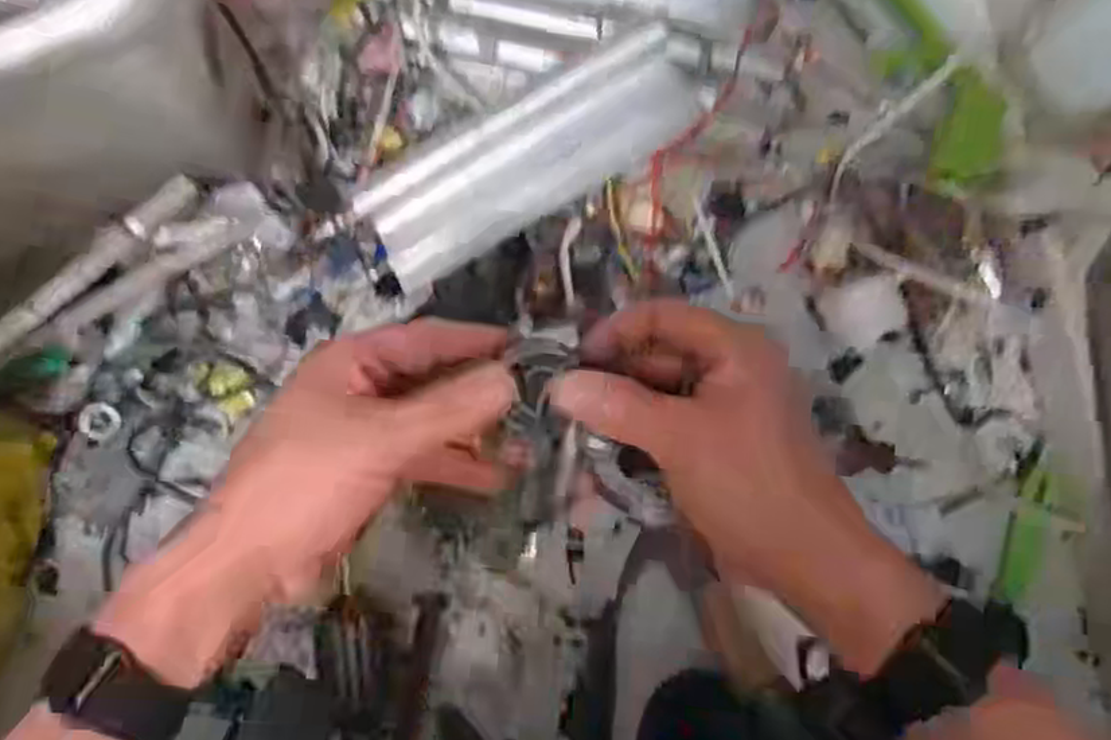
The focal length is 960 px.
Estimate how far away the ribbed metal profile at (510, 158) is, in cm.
72.7
